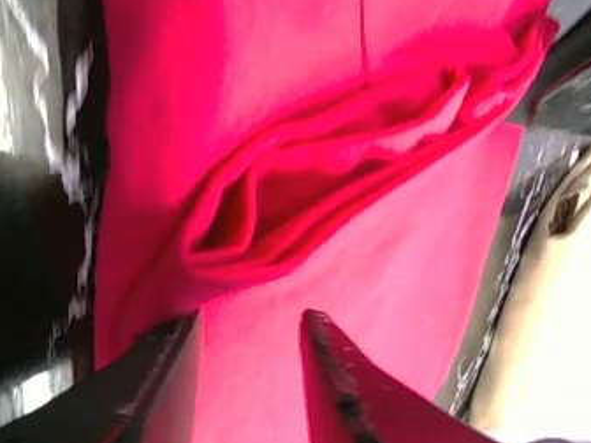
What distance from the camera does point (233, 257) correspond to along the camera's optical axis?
0.437 feet

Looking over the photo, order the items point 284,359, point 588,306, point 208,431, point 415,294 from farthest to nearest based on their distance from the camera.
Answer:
1. point 588,306
2. point 415,294
3. point 284,359
4. point 208,431

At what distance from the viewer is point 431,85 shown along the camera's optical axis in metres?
0.182

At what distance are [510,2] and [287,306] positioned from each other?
0.117 m

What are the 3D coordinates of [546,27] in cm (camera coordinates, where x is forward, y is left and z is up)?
(24.0, -8.5, 6.6)

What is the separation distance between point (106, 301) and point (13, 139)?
38 millimetres

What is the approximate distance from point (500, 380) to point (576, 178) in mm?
171

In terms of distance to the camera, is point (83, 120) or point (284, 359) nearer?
point (83, 120)

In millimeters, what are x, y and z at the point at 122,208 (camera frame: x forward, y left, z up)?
(117, 30, 2)

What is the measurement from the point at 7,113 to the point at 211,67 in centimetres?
3.4

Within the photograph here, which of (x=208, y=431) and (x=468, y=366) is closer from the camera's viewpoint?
(x=208, y=431)

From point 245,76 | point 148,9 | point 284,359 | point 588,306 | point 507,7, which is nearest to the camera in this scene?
point 148,9

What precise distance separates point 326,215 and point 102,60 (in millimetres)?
68

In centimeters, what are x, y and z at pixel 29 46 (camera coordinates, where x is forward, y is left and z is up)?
(9.5, 3.8, 2.5)

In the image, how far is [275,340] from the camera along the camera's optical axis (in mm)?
180

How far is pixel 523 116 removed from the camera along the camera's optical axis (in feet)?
0.873

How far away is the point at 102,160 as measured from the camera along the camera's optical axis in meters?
0.115

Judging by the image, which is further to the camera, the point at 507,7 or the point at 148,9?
the point at 507,7

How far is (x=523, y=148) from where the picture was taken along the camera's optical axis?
365 millimetres

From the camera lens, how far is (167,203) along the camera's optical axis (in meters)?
0.119

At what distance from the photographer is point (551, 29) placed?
0.803ft

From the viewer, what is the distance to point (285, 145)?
143mm

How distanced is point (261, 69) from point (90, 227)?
4.3 cm
